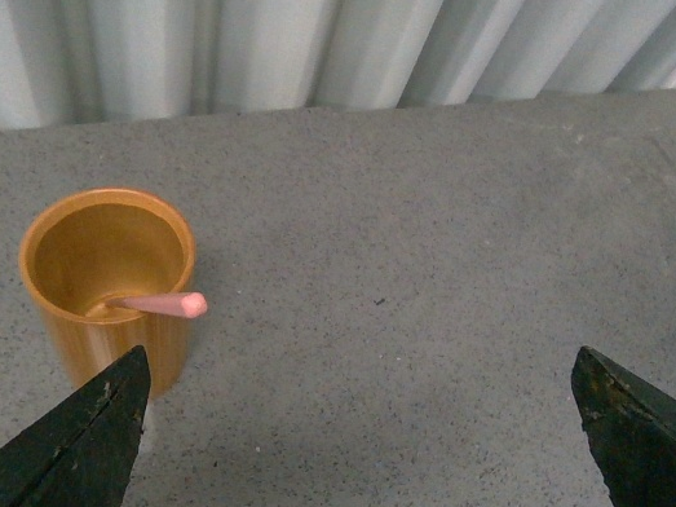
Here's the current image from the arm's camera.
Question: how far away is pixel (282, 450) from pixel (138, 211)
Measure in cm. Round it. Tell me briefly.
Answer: About 18 cm, straight-line.

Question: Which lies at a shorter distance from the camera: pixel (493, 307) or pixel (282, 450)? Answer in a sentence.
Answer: Pixel (282, 450) is closer to the camera.

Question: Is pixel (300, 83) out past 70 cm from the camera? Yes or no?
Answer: No.

